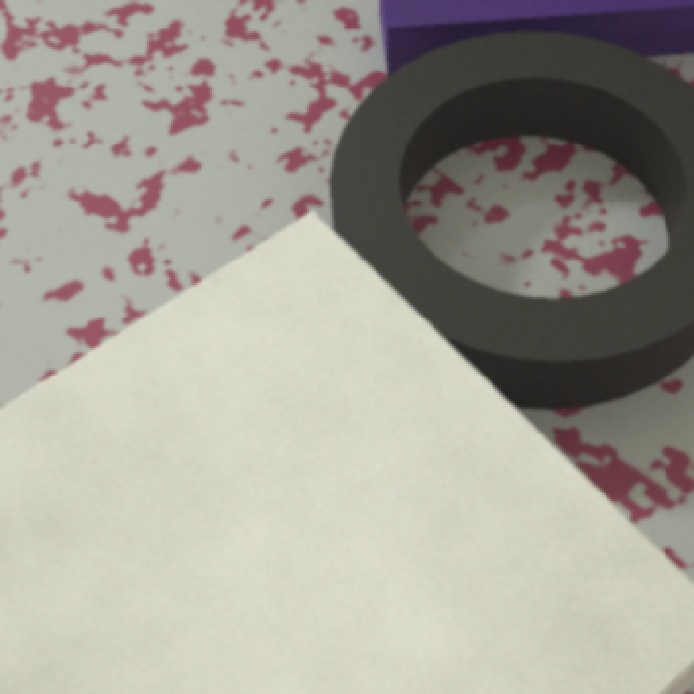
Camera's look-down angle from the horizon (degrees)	58
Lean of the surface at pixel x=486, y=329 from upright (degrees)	90
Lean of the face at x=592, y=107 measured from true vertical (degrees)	0
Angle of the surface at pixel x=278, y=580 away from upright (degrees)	90
